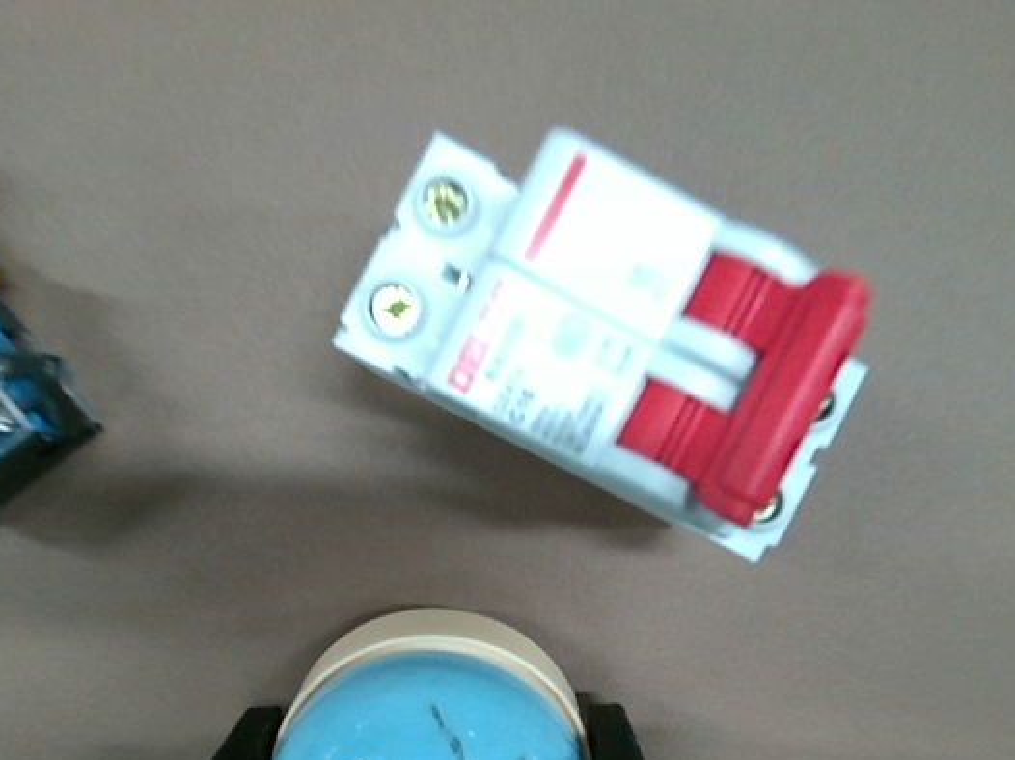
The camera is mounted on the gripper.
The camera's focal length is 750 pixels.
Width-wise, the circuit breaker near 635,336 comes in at 36 mm.
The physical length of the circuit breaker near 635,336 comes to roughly 74 mm.
